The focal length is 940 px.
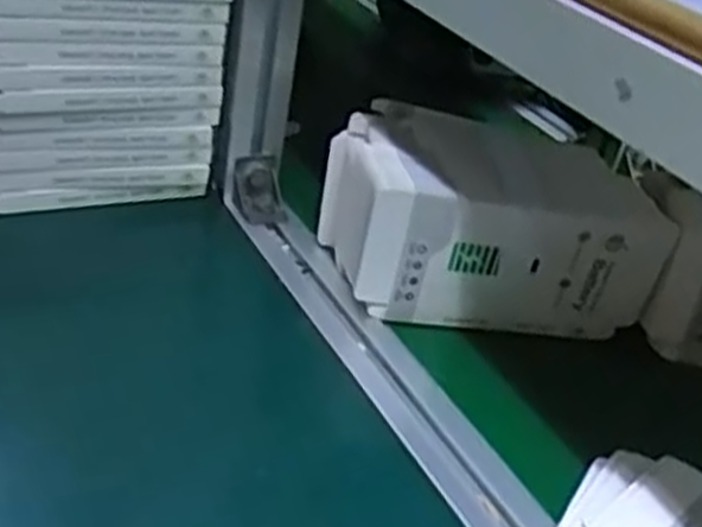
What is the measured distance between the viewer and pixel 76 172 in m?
0.581

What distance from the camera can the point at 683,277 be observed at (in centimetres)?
53.9

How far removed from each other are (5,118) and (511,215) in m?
0.295

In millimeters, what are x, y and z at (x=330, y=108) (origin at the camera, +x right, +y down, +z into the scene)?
(-19, -138, 838)

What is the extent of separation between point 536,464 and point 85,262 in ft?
1.041

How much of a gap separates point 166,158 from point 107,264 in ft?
0.254

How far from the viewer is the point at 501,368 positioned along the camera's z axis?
22.63 inches

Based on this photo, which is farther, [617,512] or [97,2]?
[97,2]

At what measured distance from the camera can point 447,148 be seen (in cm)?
58.5

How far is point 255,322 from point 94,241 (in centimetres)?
12.5

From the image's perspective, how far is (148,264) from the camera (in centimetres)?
59.9

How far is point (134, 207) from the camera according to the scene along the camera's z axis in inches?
24.13

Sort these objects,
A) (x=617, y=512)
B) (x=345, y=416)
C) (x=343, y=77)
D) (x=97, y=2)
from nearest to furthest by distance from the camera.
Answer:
(x=617, y=512) < (x=345, y=416) < (x=97, y=2) < (x=343, y=77)

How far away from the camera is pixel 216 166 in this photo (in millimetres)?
623

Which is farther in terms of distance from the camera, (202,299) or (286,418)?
(202,299)

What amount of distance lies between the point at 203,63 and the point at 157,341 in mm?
174

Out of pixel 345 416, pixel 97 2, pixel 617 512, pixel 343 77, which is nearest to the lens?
pixel 617 512

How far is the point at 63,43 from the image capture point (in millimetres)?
537

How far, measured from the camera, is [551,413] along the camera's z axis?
0.590 m

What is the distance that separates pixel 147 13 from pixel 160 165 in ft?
0.324

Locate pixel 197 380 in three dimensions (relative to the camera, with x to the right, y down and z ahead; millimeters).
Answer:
(-89, 67, 543)

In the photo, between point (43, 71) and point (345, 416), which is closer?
point (345, 416)

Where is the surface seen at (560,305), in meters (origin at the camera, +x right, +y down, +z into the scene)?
(0.123, 0.025, 0.549)
